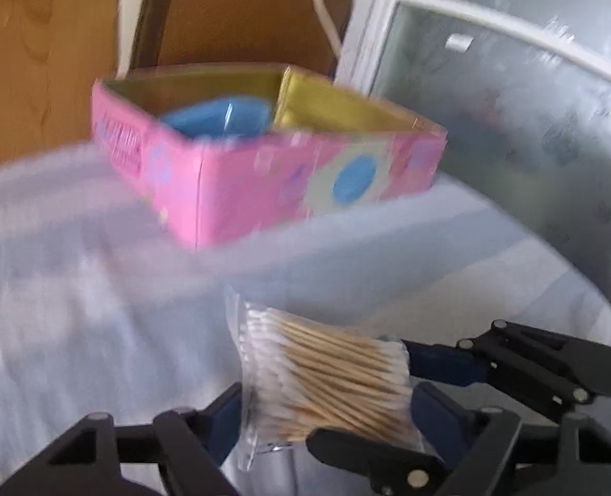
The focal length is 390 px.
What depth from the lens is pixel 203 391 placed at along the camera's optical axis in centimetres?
16.1

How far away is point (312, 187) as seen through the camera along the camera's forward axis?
280 millimetres

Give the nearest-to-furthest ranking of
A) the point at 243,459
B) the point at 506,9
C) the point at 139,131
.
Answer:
the point at 243,459
the point at 139,131
the point at 506,9

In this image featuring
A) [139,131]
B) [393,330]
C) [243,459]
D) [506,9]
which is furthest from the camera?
[506,9]

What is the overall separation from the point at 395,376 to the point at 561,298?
238mm

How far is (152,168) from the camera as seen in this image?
25.7 cm

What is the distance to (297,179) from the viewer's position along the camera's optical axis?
265mm

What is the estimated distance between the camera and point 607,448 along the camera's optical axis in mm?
61

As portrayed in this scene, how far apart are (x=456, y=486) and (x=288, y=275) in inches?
7.40

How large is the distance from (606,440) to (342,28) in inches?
26.34

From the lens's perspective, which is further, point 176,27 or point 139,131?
point 176,27

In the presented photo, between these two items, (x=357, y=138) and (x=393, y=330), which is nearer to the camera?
(x=393, y=330)

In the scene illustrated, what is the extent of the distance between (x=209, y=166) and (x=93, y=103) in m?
0.26

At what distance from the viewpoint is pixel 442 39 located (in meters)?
0.50

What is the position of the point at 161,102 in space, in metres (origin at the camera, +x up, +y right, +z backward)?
(0.186, -0.180, -0.442)

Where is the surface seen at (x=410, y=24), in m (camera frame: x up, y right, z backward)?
(0.361, 0.155, -0.530)

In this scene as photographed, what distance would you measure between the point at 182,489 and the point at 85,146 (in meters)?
0.42

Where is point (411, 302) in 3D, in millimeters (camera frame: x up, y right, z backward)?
(-34, 67, -241)

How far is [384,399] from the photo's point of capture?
145 mm

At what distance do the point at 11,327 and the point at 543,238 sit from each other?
57.2cm

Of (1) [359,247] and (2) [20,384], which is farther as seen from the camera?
(1) [359,247]

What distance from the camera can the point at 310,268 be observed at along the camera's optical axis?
25.0 cm

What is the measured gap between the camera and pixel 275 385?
0.477ft
